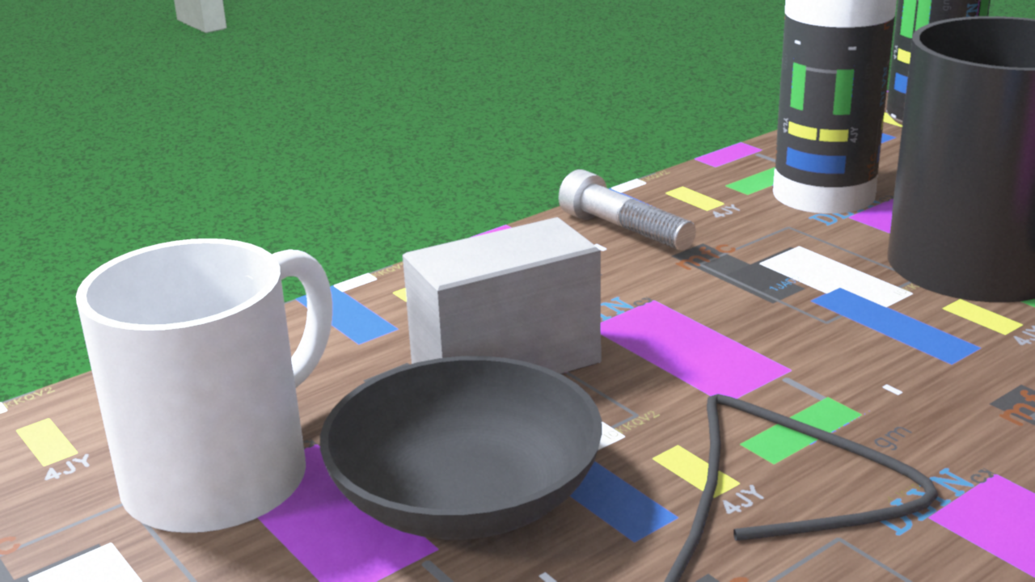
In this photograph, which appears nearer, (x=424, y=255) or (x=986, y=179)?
(x=424, y=255)

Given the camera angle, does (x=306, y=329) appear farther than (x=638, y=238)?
No

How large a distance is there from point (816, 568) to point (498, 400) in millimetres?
138

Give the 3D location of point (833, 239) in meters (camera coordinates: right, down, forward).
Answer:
(0.161, -0.026, 0.640)

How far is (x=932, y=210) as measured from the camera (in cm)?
57.1

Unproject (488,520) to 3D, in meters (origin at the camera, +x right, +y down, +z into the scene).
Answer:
(-0.009, 0.074, 0.406)

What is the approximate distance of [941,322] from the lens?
1.836ft

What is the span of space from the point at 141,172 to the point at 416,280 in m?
2.112

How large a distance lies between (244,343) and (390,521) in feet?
0.254

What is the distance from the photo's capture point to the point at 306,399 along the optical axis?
52.0 centimetres

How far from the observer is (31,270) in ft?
6.900

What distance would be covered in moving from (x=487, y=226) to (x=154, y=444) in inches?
70.08

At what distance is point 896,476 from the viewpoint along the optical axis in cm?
46.0

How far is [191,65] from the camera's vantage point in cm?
311.3

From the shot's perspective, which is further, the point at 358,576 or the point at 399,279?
the point at 399,279

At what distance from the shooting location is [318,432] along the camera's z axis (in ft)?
1.634

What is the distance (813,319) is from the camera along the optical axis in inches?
22.29

